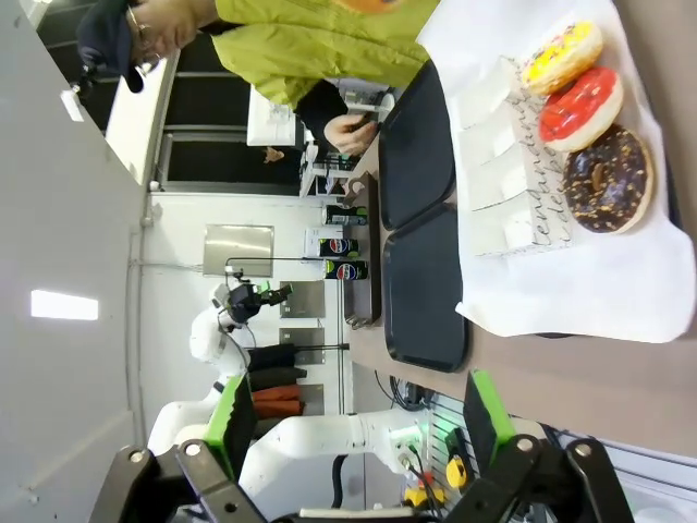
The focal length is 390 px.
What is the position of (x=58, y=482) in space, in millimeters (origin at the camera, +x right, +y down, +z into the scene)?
(-2359, 1725, 2223)

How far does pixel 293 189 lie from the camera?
510.8 centimetres

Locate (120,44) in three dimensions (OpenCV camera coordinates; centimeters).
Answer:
(-43.7, -43.0, 57.6)

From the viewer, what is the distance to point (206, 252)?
476.4 cm

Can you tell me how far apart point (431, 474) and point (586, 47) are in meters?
0.98

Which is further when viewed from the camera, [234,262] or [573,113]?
[234,262]

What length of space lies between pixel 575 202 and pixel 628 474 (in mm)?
347

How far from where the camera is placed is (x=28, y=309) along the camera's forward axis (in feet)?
7.26

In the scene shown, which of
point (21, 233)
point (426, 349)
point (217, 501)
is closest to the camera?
point (217, 501)

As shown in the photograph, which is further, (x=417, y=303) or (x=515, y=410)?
(x=417, y=303)

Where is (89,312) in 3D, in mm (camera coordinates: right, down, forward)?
(-2472, 409, 3184)

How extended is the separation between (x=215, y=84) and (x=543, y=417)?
5689 millimetres

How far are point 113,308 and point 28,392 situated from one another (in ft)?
5.55

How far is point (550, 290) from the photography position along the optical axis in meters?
0.36

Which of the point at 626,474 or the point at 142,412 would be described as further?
the point at 142,412

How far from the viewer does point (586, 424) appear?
0.31 meters

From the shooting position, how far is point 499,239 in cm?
40.2

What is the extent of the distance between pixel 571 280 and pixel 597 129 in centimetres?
14.7

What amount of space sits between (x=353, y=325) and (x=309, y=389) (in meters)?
3.84

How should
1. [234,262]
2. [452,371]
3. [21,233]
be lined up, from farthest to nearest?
[234,262] > [21,233] > [452,371]

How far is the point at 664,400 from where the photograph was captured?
0.23m

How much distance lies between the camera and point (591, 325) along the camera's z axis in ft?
1.00

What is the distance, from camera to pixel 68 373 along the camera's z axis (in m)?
2.70
